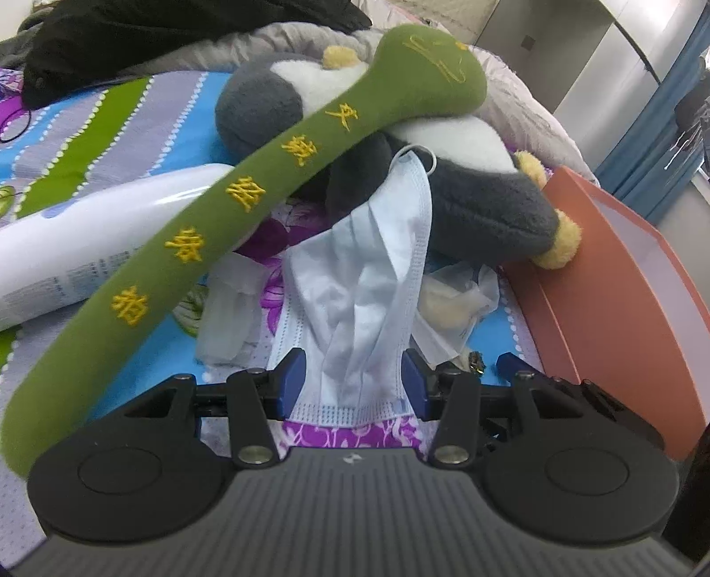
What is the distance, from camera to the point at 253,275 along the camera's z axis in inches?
7.32

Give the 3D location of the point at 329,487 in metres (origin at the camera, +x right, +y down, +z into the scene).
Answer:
(-0.004, 0.037, 0.051)

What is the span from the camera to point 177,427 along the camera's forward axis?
0.062 m

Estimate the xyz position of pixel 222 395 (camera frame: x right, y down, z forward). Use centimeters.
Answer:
(-4.0, 3.5, 8.9)

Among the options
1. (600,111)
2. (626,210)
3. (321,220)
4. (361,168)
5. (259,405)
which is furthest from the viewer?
(600,111)

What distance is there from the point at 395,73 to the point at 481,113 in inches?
13.24

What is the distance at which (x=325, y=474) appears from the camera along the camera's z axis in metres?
0.054

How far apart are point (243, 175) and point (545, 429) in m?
0.152

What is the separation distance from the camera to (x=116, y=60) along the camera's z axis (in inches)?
9.74

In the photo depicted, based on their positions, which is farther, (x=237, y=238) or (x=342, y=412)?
(x=342, y=412)

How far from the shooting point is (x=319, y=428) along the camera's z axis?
0.160 meters

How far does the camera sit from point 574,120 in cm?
146.8

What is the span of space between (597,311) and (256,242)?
258mm

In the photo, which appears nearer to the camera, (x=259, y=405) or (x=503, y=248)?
(x=259, y=405)

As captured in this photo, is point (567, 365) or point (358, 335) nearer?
point (358, 335)

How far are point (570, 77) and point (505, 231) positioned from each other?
1.854 metres

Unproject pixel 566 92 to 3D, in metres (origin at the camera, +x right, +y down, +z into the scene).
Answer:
(1.151, -1.016, 1.325)

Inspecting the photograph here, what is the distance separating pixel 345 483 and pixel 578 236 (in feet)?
0.859

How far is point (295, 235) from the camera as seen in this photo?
0.234 meters

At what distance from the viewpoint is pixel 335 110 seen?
6.78 inches

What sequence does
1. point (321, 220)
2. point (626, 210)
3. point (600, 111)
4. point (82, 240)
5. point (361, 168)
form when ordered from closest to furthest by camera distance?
point (82, 240) → point (361, 168) → point (321, 220) → point (626, 210) → point (600, 111)

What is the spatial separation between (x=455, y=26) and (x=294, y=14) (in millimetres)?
1534

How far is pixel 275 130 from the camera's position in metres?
0.199
